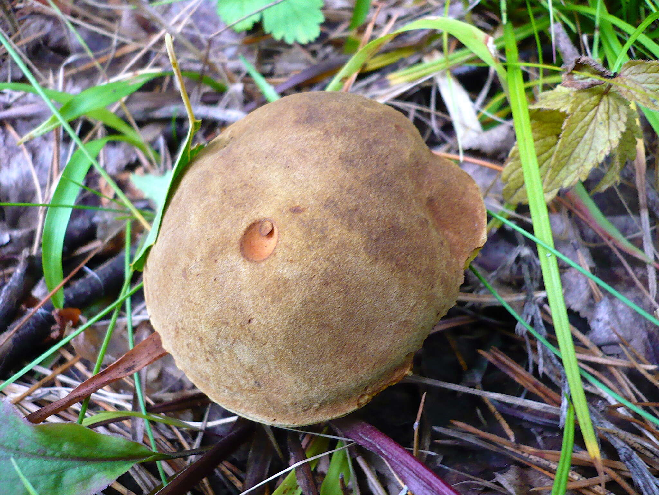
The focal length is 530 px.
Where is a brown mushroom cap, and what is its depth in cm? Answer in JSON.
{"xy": [310, 258], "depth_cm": 11.2}
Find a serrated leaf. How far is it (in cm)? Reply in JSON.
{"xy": [586, 137], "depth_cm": 13.5}
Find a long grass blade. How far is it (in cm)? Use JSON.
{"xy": [547, 238], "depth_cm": 13.3}
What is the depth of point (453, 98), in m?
0.185
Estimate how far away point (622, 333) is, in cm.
14.8
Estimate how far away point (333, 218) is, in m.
0.114
